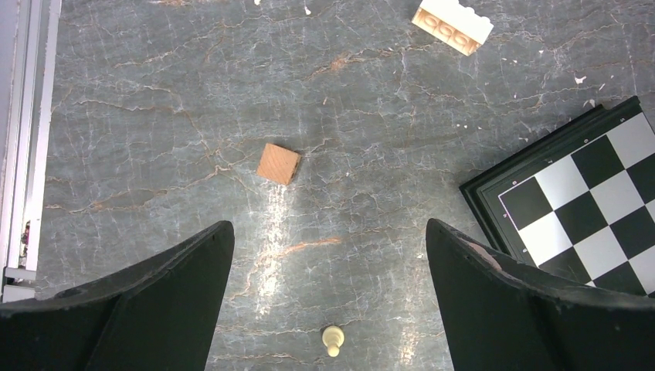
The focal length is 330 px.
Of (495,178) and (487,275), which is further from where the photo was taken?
(495,178)

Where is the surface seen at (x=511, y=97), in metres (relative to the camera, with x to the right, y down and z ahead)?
(0.171, -0.086, 0.318)

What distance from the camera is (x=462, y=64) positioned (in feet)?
1.036

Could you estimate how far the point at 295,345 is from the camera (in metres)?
0.329

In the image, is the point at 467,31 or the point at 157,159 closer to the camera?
the point at 467,31

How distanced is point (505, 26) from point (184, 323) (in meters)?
0.356

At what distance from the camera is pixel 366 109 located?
0.318 meters

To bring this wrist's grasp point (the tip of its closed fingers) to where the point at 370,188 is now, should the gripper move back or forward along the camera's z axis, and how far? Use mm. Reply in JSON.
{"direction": "forward", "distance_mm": 172}

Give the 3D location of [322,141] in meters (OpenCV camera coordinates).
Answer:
(-0.010, -0.043, 0.319)

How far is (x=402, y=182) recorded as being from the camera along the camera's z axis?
1.055 feet

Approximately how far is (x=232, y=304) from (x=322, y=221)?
120 mm

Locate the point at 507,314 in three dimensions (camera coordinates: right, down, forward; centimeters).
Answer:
(4.2, 3.1, 8.0)

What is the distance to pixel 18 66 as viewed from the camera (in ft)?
1.053

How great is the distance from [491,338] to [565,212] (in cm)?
25.5

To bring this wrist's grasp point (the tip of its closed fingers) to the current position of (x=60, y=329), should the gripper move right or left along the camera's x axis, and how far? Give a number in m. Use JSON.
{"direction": "left", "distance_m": 0.043}

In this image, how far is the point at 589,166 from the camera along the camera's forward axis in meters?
0.284

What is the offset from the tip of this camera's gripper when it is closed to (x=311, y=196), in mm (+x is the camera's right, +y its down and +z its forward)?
(-18, -9, 173)

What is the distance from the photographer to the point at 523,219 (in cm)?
28.7

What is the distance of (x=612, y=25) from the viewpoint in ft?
1.033

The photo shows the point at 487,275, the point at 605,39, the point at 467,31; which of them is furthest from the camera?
the point at 605,39

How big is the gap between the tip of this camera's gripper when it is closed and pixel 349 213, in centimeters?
17.5

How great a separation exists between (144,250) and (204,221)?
0.066 meters

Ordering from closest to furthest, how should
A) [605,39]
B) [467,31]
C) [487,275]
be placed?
[487,275], [467,31], [605,39]

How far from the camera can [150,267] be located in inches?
3.60

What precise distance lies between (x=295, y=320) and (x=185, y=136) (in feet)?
0.681

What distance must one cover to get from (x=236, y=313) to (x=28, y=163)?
0.250 m
